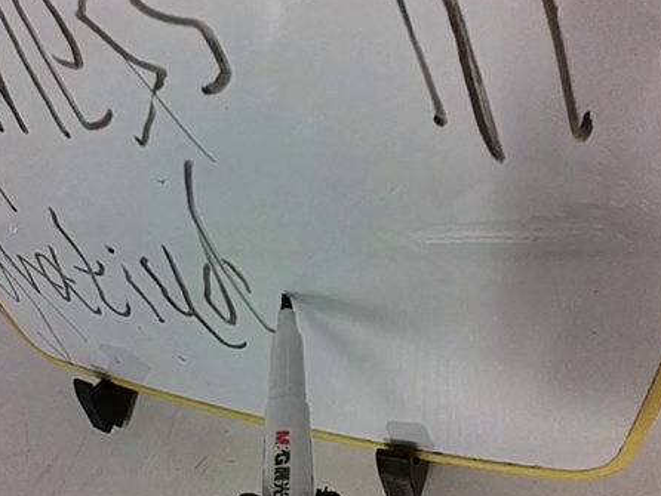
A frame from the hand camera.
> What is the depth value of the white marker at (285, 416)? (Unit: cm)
10.3 cm
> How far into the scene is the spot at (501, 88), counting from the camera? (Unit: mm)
81 mm
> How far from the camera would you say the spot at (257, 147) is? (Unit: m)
0.108 m
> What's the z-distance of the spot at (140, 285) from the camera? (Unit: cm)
16.3 cm
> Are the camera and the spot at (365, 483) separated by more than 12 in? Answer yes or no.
No
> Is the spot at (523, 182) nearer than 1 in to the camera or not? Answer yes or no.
No
